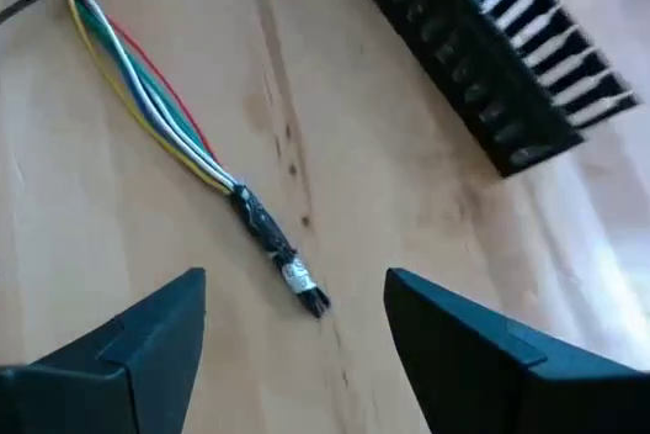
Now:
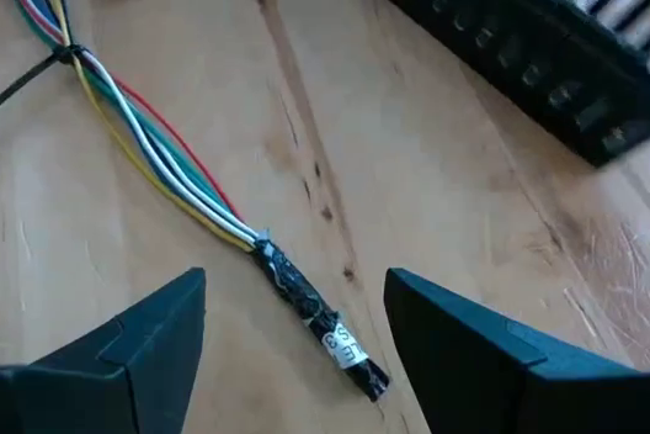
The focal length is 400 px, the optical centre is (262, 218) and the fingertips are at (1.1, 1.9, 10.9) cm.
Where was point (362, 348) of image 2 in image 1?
[311, 278]
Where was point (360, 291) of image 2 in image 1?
[312, 234]
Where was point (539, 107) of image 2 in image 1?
[469, 115]
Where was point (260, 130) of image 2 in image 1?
[242, 90]
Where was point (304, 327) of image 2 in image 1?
[269, 259]
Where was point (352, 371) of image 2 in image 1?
[304, 296]
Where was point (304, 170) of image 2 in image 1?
[277, 130]
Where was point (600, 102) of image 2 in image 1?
[515, 124]
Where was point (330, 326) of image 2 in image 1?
[289, 259]
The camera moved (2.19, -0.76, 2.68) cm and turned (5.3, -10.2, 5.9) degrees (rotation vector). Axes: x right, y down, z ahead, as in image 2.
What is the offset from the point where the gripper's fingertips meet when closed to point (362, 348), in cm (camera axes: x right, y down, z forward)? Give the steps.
Match in image 1: (311, 278)
Lens distortion: small
With the camera's turn undone = (311, 278) rotated by (-5.3, 10.2, -5.9) degrees = (396, 310)
Parallax in y = 310 − 348 = -38 px
Pixels from centre = 310 − 218 = 92 px
Depth = (focal length × move down − pixels from centre × move ahead) ÷ parallax = (400 × (-0.76) − 92 × 2.68) ÷ (-38) = (-304 − 246.56) ÷ (-38) = -550.56 ÷ (-38) = 14.5 cm
Right of the camera = (x − centre x) × depth ÷ focal length = (362 − 262) × 14.5 ÷ 400 = 3.6 cm
Down from the camera = (y − centre y) × depth ÷ focal length = (348 − 218) × 14.5 ÷ 400 = 4.7 cm
Offset = (right, down, depth) − fingertips = (3.6, 4.7, 14.5) − (1.1, 1.9, 10.9) = (2.5, 2.8, 3.6) cm
Would the fingertips close on that exact spot? no
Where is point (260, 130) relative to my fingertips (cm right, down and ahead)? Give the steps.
Match in image 1: (242, 90)
Lens distortion: small
With the camera's turn undone = (242, 90) rotated by (-5.3, 10.2, -5.9) degrees = (302, 128)
Parallax in x = 302 − 260 = 42 px
Pixels from centre = 302 − 262 = 40 px
Depth = (focal length × move right − pixels from centre × move ahead) ÷ parallax = (400 × 2.19 − 40 × 2.68) ÷ 42 = (876 − 107.2) ÷ 42 = 768.8 ÷ 42 = 18.3 cm
Right of the camera = (x − centre x) × depth ÷ focal length = (260 − 262) × 18.3 ÷ 400 = -0.1 cm
Down from the camera = (y − centre y) × depth ÷ focal length = (130 − 218) × 18.3 ÷ 400 = -4.0 cm
Offset = (right, down, depth) − fingertips = (-0.1, -4.0, 18.3) − (1.1, 1.9, 10.9) = (-1.2, -5.9, 7.4) cm
Would the fingertips close on that exact spot? no
